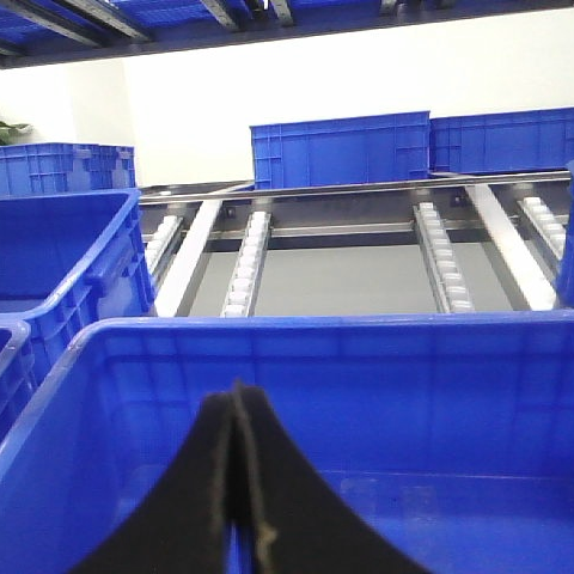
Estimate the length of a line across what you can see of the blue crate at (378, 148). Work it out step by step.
True size ≈ 39.6 cm
Edges: (254, 156), (427, 144)
Size in pixels = sqrt((427 - 254)^2 + (156 - 144)^2) = 173 px
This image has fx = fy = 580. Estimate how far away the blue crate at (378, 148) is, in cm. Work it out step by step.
Distance from the camera = focal length * true size / size in pixels = 580 * 39.6 / 173 = 132.8 cm
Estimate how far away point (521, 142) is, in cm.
153.3
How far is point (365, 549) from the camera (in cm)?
6.5
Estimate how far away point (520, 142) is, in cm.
153.3
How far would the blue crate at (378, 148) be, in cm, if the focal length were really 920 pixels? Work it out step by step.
Distance from the camera = focal length * true size / size in pixels = 920 * 39.6 / 173 = 210.6 cm
